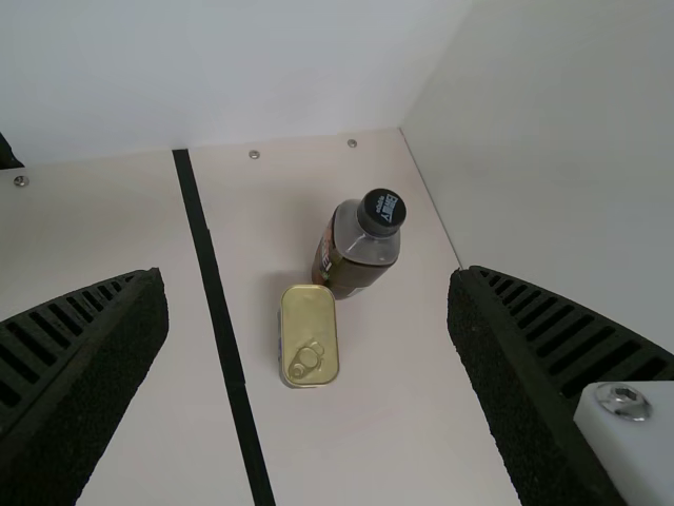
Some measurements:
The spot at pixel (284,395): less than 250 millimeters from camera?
No.

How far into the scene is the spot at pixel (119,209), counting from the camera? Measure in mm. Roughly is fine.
459

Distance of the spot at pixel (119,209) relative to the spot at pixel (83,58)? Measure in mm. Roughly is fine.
158

